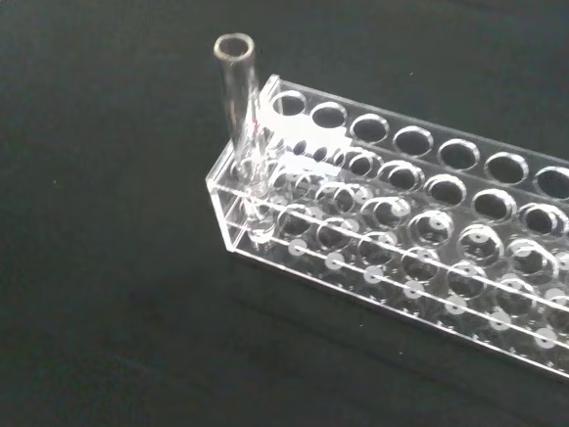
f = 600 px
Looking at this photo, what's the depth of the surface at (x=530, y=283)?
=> 295 mm
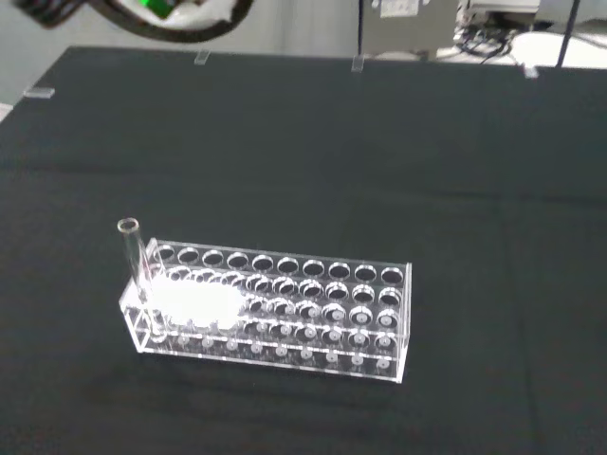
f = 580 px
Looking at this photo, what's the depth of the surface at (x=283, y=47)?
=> 1959 mm
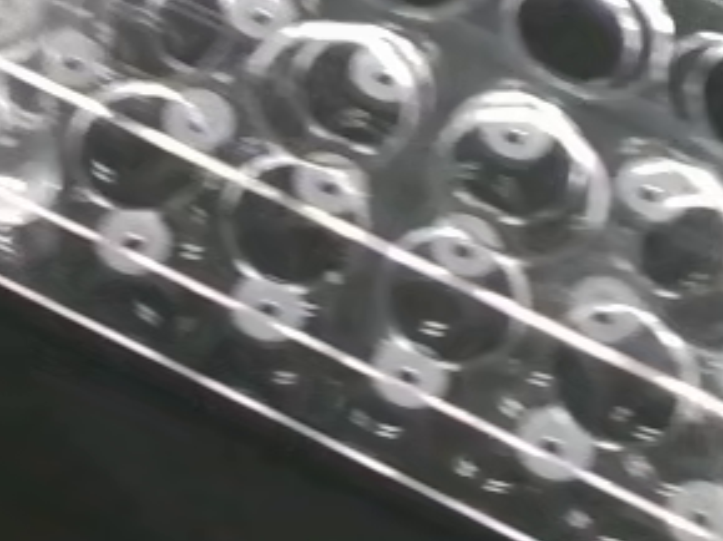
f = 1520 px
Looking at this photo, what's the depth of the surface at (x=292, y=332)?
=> 240 mm
